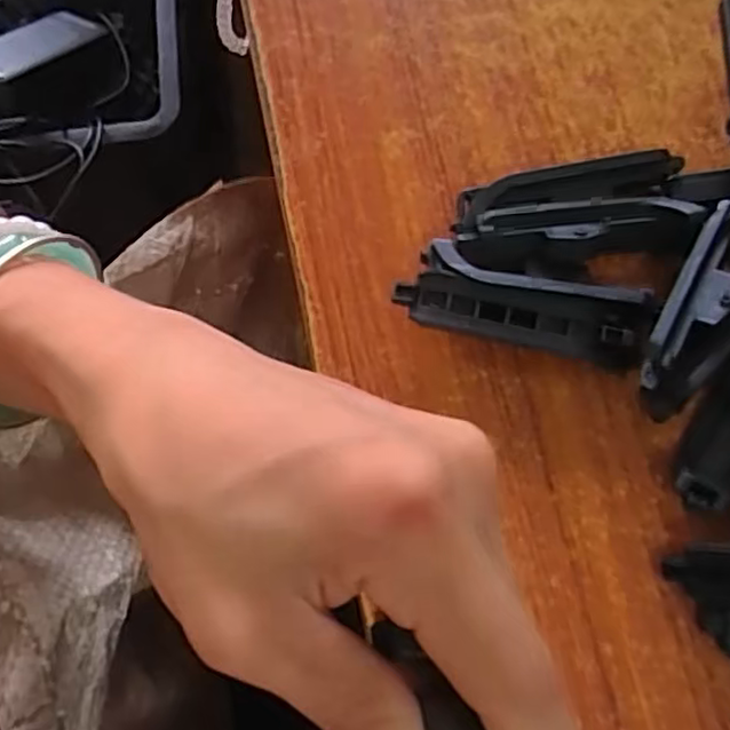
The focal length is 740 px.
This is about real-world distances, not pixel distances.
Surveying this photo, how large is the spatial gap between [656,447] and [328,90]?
6.50 inches

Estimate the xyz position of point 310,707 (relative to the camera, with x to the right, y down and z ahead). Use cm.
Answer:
(-1.0, 6.5, 14.1)

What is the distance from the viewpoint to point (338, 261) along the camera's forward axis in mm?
253

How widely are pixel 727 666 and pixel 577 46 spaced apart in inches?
8.32

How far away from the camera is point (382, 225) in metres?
0.252

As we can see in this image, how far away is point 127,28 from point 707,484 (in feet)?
2.162

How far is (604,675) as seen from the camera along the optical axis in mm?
214

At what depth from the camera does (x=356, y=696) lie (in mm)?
140

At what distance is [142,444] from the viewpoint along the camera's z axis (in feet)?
0.490

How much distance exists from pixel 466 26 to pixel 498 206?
0.081 m

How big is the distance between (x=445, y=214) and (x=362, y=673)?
6.25 inches

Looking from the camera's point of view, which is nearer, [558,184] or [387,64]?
[558,184]

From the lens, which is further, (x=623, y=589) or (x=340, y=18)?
(x=340, y=18)

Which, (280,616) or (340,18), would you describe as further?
(340,18)

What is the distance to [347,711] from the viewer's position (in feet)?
0.460

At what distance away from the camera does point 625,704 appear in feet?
0.700

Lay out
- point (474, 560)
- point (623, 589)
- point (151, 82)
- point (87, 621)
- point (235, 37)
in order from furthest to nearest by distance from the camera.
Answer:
point (151, 82)
point (235, 37)
point (87, 621)
point (623, 589)
point (474, 560)

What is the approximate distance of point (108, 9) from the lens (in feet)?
2.213

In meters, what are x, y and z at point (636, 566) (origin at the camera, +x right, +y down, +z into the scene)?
(0.081, 0.060, 0.222)

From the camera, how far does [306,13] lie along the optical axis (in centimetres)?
27.3

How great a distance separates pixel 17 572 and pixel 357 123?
0.623ft

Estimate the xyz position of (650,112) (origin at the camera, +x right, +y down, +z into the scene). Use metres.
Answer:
(0.101, -0.089, 0.264)

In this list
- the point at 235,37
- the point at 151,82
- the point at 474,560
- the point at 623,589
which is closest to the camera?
the point at 474,560
